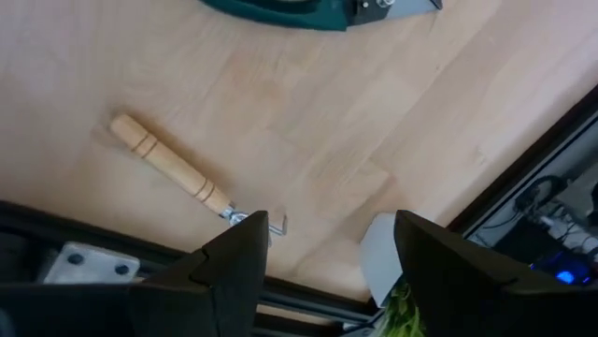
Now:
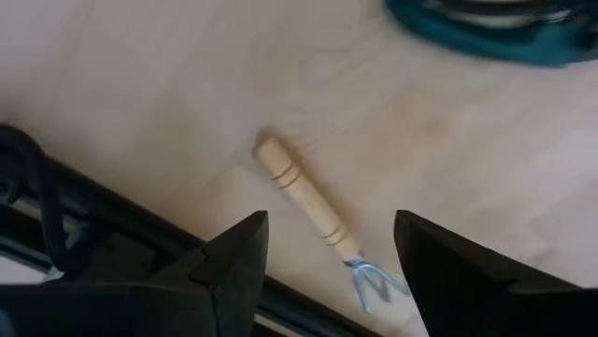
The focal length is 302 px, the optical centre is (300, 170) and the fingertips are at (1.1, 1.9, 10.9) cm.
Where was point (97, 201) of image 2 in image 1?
out of view
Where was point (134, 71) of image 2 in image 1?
out of view
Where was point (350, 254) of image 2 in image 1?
[221, 206]
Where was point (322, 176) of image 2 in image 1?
[179, 141]
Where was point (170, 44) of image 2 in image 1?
out of view
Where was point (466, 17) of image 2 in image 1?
out of view
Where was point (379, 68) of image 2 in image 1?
[205, 43]
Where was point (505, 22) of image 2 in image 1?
out of view
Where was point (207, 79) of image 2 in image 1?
[42, 63]
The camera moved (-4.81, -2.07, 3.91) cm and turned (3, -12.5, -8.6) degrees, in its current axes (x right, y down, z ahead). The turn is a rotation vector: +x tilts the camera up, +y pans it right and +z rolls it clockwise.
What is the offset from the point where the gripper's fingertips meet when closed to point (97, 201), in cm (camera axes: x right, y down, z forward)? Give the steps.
Match in image 1: out of view, so can't triangulate
Estimated depth ≈ 18.8 cm
Right of the camera ≈ -12.8 cm
Down from the camera ≈ 2.0 cm
From the fingertips = (right, down, depth) − fingertips = (-12.8, 2.0, 18.8) − (1.1, 1.9, 10.9) = (-13.9, 0.1, 7.9) cm
Would closing now pinch that exact spot? no
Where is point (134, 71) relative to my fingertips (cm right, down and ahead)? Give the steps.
Match in image 1: out of view, so can't triangulate
Estimated depth ≈ 15.9 cm
Right of the camera ≈ -8.9 cm
Down from the camera ≈ -5.3 cm
From the fingertips = (right, down, depth) − fingertips = (-8.9, -5.3, 15.9) − (1.1, 1.9, 10.9) = (-10.0, -7.2, 5.0) cm
Would closing now pinch that exact spot? no
